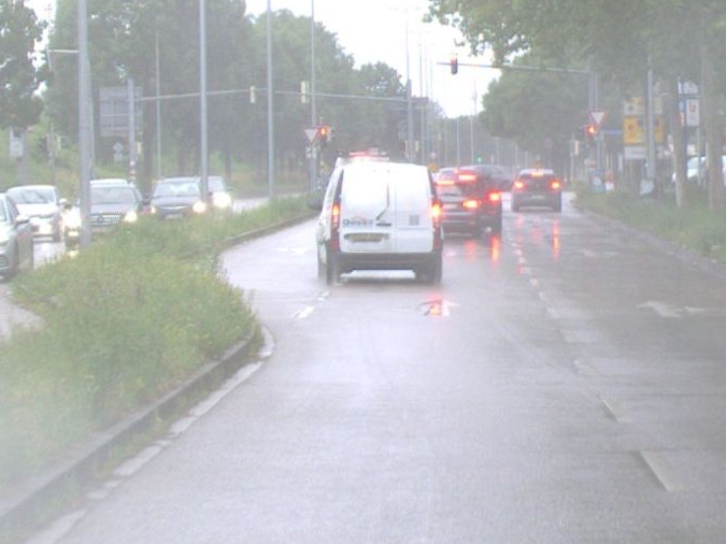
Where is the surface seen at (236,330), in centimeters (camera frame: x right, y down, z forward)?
(-103, 47, 3010)

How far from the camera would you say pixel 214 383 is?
24937mm

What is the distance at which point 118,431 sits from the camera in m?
20.1

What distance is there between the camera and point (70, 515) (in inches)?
651

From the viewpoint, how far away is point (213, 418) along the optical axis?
2331 cm

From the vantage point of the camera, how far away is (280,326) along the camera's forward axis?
1313 inches

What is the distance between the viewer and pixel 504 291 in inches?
2180

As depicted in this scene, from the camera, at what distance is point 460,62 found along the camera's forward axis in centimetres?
5531

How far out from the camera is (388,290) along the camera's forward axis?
55470 millimetres

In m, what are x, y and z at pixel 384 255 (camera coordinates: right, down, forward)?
(0.33, -0.25, 55.27)

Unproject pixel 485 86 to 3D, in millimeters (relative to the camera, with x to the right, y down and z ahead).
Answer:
(1838, -2771, 55364)

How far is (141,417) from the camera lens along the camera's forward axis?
21.1m

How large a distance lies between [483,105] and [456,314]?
3151 millimetres
